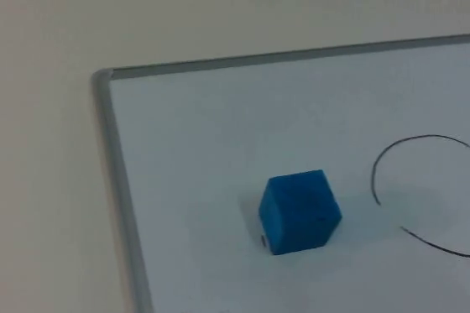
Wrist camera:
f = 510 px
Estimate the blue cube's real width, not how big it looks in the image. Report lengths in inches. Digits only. 2.7
